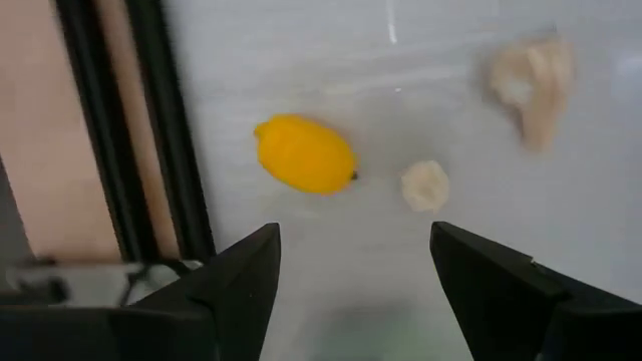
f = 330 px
If the garlic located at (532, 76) were packed so it is in the same image column as the yellow lemon, would that mean pushing it left? -> yes
If you pull the garlic toward the centre of the photo, on which side of it are you, right or left? -> left
